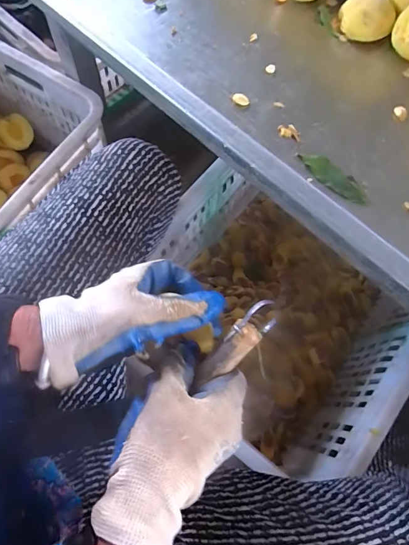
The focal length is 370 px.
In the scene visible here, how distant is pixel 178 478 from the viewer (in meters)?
0.23

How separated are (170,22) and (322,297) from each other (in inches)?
19.83

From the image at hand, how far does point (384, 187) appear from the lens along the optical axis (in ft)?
1.24

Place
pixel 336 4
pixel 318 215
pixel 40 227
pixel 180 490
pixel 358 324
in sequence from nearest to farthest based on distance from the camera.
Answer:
pixel 180 490 → pixel 318 215 → pixel 40 227 → pixel 336 4 → pixel 358 324

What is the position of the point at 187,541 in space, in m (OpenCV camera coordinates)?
(-0.013, 0.215, 0.301)

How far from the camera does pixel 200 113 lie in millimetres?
326

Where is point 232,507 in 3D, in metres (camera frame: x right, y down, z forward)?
(0.024, 0.197, 0.315)

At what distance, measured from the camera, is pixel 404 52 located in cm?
43.4

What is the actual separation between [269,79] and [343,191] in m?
0.16

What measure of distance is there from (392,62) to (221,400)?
0.45 meters

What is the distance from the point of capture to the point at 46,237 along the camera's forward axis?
0.35 m

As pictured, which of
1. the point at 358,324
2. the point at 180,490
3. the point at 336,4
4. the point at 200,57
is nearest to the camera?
the point at 180,490

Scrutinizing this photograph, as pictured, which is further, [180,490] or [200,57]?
[200,57]

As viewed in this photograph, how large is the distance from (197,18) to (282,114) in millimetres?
166

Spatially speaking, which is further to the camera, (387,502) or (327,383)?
(327,383)

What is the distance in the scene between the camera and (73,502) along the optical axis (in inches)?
12.36

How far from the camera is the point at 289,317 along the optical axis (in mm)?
646

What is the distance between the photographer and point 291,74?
423 mm

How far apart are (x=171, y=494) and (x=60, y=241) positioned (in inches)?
9.35

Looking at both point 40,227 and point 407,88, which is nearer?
point 40,227

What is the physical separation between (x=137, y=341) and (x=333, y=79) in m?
0.37

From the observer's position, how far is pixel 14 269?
1.133ft

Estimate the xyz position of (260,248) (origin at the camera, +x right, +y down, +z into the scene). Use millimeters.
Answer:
(109, -47, 727)
